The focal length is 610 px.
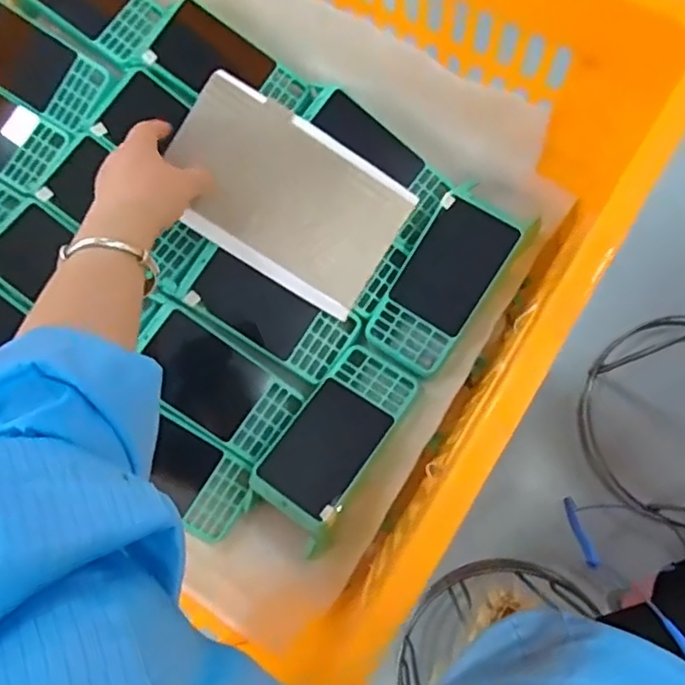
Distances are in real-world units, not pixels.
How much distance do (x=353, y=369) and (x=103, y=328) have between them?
0.22 m

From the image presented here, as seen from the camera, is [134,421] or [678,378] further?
[678,378]

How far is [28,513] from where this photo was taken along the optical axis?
0.21m

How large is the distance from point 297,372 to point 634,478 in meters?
0.73

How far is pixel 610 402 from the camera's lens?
3.502 ft

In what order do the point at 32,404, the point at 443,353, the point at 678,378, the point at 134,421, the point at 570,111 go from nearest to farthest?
1. the point at 32,404
2. the point at 134,421
3. the point at 570,111
4. the point at 443,353
5. the point at 678,378

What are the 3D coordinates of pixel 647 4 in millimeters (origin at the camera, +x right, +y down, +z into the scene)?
(171, -189, 339)

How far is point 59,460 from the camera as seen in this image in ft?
0.78

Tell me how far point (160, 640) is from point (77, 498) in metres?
0.06

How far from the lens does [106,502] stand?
0.770ft

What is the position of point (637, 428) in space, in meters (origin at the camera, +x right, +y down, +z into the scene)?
(0.515, 0.150, 1.055)

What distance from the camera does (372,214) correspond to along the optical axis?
521 millimetres

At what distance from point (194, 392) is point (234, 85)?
50.8 centimetres

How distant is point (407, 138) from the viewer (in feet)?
1.85

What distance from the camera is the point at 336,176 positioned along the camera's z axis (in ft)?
1.68

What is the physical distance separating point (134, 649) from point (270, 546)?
0.34 metres

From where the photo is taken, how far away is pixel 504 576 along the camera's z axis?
0.93 metres

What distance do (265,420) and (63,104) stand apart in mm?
372

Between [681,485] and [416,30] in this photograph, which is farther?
[681,485]

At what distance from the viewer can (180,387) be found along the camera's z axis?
89.0 cm

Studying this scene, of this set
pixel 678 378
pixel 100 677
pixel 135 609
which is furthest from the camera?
pixel 678 378

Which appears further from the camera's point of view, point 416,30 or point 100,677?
point 416,30

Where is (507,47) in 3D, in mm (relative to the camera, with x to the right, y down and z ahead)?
(116, -208, 426)
